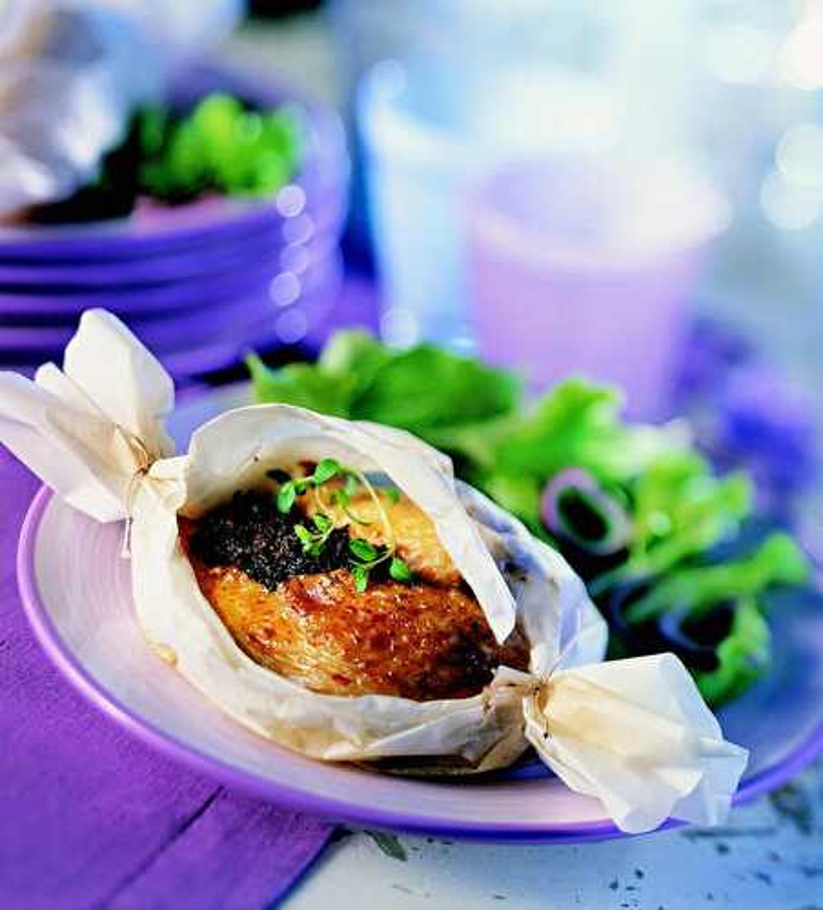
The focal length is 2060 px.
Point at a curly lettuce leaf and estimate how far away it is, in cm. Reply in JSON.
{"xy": [394, 386], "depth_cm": 75.5}
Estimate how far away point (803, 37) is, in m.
1.10
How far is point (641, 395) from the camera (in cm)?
93.1
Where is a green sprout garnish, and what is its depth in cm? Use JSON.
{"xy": [328, 525], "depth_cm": 60.9}
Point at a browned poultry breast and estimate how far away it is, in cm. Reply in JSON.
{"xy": [337, 614], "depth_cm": 59.2}
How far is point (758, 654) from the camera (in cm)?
69.4
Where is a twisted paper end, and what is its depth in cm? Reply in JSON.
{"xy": [636, 741], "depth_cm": 57.3}
